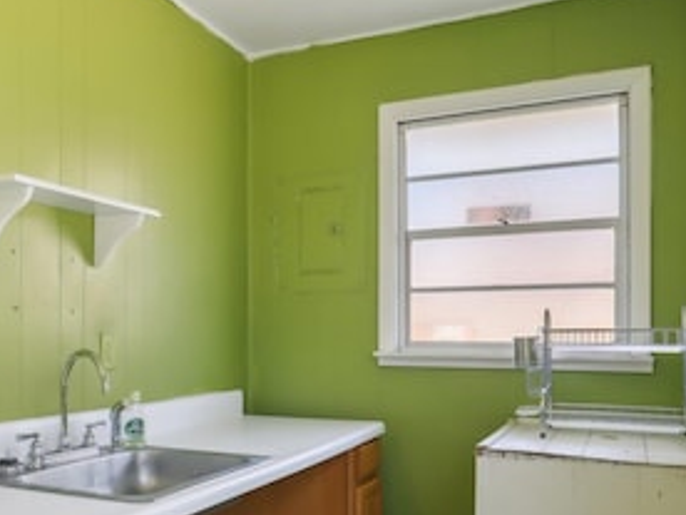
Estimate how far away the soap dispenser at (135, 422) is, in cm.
230.7
